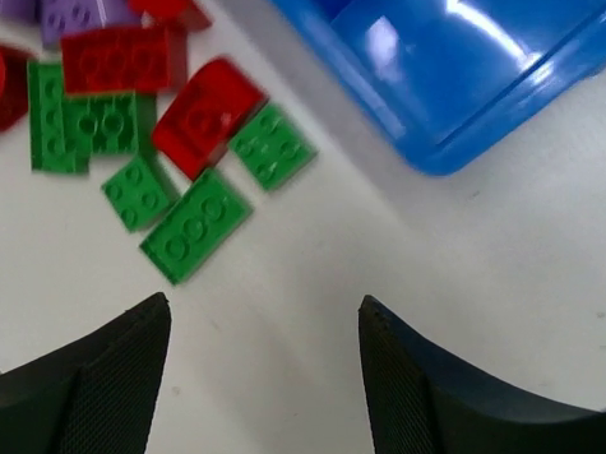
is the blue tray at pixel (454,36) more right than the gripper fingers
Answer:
yes
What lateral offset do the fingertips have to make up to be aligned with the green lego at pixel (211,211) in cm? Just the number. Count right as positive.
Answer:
-3.4
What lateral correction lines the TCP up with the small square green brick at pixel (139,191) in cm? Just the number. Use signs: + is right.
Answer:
-7.2
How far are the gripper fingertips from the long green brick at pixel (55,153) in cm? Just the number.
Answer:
20.7
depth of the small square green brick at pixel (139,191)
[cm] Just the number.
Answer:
27.1
